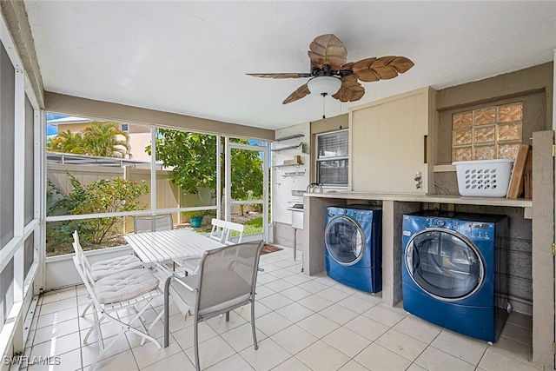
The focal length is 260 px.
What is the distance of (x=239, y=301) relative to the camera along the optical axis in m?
2.01

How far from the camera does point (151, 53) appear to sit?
2.25 m

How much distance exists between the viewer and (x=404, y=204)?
289 cm

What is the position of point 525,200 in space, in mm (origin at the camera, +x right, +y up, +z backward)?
(1967, -118, -2029)

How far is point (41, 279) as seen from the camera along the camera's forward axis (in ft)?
10.3

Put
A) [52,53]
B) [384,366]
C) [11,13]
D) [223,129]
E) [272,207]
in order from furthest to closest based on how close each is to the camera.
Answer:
[272,207] > [223,129] > [52,53] > [384,366] > [11,13]

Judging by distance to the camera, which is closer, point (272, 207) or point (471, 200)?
point (471, 200)

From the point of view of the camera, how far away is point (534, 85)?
2473mm

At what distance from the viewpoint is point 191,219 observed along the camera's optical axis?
467 centimetres

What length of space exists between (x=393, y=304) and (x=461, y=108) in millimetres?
2444

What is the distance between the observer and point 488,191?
2.34 metres

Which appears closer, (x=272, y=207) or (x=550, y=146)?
(x=550, y=146)

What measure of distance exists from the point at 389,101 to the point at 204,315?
329cm

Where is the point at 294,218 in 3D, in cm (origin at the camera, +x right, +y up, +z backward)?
(28, -57, -438)

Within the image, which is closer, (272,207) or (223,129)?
(223,129)

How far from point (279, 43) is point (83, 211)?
348cm

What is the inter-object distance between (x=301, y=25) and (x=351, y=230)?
7.50 ft

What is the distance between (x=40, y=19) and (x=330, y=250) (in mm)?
3489

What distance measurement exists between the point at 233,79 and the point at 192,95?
0.79 m

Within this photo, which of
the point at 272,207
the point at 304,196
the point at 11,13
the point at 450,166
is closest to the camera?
the point at 11,13

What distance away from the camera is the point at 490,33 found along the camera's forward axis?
1.95 m

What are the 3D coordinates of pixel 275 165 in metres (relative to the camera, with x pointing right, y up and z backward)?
(-0.05, 0.43, -5.43)

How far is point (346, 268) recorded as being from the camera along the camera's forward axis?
3.18 metres
